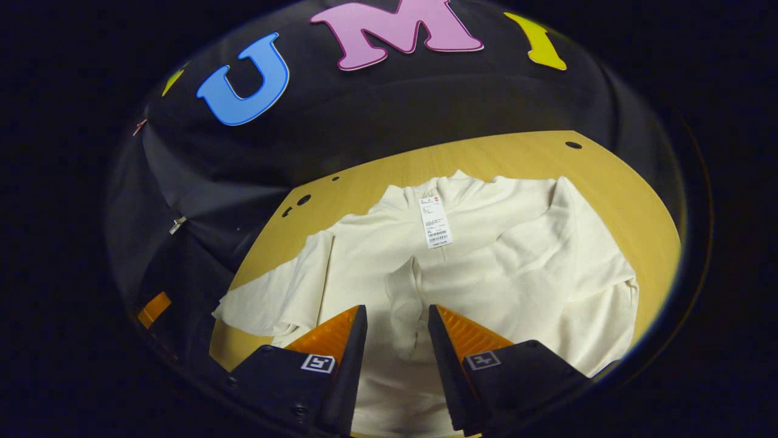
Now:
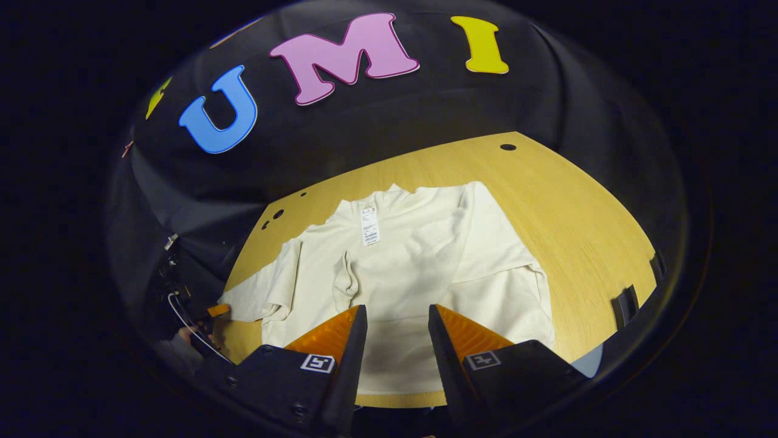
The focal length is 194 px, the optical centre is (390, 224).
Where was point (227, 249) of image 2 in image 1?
[240, 236]
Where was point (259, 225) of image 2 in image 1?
[279, 211]
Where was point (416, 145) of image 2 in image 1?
[475, 131]
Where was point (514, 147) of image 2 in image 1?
[579, 146]
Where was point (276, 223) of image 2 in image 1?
[301, 210]
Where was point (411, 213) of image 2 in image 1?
[490, 207]
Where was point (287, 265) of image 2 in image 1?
[313, 266]
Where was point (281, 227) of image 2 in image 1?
[307, 216]
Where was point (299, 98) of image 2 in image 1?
[343, 63]
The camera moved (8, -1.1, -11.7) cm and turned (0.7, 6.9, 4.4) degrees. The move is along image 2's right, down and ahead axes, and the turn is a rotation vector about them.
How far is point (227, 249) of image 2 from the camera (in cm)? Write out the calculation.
Same point in image 1: (240, 236)
Lens distortion: too large to triangulate
Depth ≈ 68.8 cm
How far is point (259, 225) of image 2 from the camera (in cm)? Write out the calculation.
Same point in image 1: (279, 211)
Lens distortion: too large to triangulate
Depth ≈ 66.4 cm
